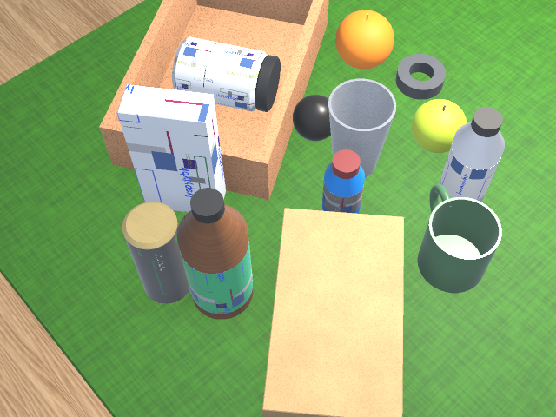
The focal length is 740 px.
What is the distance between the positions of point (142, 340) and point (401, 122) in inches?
16.55

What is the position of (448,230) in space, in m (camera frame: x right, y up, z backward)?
(0.194, -0.025, -0.838)

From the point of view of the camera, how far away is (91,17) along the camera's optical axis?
190.4 cm

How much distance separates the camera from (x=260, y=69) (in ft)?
2.914

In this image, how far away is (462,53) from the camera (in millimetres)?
996

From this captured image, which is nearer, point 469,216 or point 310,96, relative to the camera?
point 469,216

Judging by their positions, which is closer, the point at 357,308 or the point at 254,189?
the point at 357,308

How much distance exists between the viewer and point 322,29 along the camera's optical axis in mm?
996

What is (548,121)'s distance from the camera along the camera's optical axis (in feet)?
3.066

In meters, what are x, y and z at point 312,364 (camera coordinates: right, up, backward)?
(0.034, -0.155, -0.735)

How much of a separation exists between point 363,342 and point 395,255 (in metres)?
0.107

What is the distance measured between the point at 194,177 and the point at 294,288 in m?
0.163

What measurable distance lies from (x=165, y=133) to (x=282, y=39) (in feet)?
1.093

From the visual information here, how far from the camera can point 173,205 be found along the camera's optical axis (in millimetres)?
860

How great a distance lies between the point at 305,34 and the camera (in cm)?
91.5

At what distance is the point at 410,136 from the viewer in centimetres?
92.4

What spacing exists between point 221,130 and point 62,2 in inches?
47.48

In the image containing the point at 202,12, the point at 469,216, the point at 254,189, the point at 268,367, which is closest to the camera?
the point at 268,367

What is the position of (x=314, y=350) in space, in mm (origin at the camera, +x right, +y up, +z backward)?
(37, -143, -742)

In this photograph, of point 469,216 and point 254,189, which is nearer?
point 469,216

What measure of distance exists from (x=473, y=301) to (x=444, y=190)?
0.126m

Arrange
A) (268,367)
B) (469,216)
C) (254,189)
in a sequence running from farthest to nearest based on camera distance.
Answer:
(254,189), (469,216), (268,367)

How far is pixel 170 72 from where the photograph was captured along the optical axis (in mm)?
980
